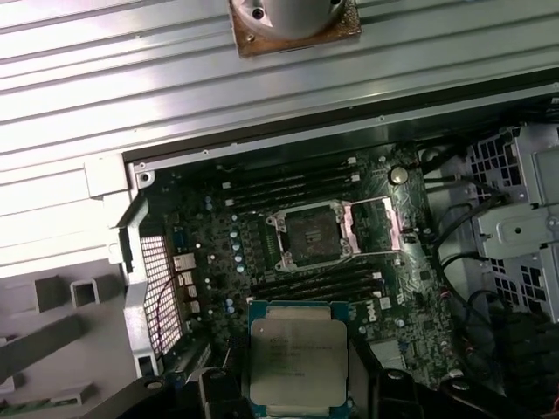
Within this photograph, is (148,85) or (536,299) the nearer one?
(536,299)

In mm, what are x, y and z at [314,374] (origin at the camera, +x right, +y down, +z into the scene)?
(16, 70, 151)

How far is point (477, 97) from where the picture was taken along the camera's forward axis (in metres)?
0.264

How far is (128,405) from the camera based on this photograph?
9.1cm

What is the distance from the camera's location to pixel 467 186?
0.423 m

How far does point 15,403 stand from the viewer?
0.424 m

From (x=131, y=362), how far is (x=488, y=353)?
1.390 feet

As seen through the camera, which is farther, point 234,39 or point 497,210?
point 234,39

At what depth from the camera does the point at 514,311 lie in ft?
1.261

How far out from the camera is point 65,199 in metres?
0.439

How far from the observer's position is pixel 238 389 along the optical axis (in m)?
0.099

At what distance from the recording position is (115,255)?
280 millimetres

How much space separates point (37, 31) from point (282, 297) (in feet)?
1.514

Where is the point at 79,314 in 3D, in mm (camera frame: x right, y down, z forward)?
(-246, 127, 427)

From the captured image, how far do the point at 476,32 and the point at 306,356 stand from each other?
475mm

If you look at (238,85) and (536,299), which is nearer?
(536,299)

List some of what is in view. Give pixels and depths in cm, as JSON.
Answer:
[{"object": "green motherboard", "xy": [218, 261], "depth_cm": 41.1}, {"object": "socket", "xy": [314, 237], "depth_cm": 41.1}]

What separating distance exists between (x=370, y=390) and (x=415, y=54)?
17.40 inches
